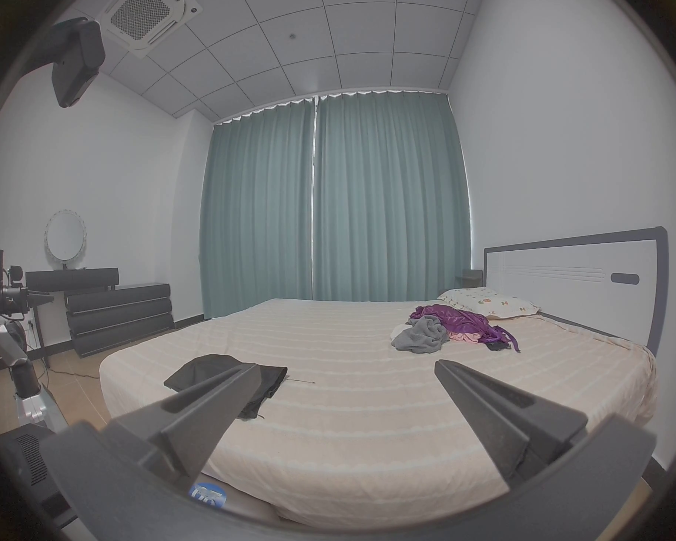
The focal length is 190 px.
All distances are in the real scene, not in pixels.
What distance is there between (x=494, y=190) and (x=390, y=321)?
141.3 cm

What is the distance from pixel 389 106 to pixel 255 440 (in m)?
2.835

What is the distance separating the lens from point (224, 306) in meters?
2.269

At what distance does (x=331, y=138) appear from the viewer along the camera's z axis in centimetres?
192.8

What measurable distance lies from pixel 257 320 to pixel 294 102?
2662 millimetres

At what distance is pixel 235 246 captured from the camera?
2.196 metres

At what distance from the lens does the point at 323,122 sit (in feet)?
6.349

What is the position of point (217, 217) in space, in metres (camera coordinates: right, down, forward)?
(-1.578, -0.690, 2.227)

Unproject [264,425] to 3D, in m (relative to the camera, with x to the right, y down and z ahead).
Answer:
(-0.152, 0.315, 0.311)

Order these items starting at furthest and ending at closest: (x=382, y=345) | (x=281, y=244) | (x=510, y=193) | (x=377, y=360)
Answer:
(x=281, y=244) > (x=510, y=193) > (x=382, y=345) > (x=377, y=360)

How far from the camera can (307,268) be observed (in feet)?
6.681

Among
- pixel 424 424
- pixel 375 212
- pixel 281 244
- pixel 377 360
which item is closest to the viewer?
pixel 424 424

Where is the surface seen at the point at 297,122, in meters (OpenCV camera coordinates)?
(-0.515, -1.826, 1.993)

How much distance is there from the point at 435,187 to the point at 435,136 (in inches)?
25.39

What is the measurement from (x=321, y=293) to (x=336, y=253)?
450 mm

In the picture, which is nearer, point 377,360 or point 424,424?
point 424,424

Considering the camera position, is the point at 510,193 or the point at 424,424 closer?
the point at 424,424

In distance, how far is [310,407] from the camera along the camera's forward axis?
0.379 m

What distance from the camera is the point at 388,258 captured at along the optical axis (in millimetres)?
1897

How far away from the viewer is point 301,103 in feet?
6.481

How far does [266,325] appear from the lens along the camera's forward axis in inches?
38.04

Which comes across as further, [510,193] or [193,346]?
[510,193]

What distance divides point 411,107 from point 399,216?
141.1 cm
